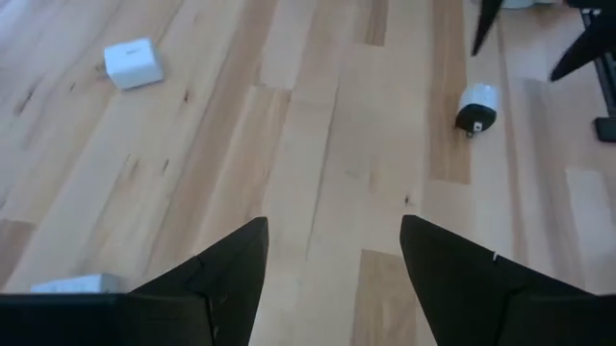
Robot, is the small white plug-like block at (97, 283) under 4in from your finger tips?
No
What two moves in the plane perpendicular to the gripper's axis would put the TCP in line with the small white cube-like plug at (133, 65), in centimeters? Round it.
left: 18; up: 5
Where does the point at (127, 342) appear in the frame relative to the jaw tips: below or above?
Below
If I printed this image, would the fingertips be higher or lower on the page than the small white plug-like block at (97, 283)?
Higher
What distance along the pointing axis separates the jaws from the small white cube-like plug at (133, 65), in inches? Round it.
9
